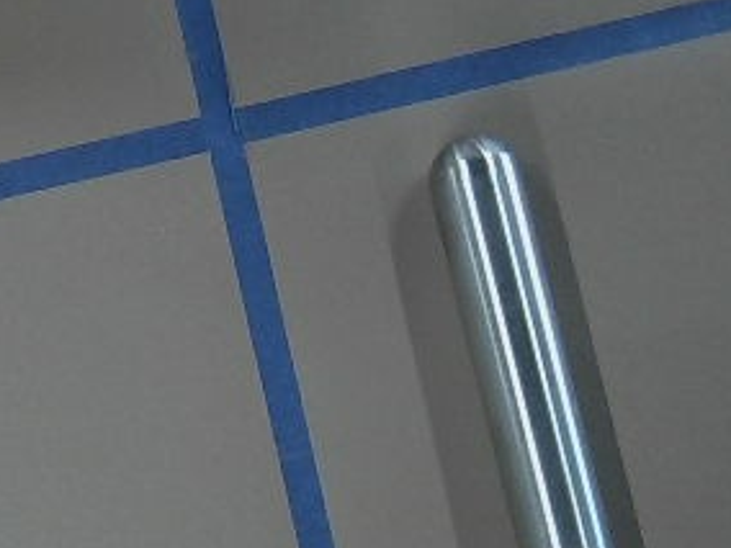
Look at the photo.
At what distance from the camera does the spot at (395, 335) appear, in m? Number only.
0.339
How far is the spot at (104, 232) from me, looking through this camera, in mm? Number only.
332
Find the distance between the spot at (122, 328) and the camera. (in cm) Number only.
33.1
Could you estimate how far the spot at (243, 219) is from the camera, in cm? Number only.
33.7
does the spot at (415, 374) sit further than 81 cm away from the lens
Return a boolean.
False
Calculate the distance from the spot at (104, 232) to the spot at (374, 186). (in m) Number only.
0.076
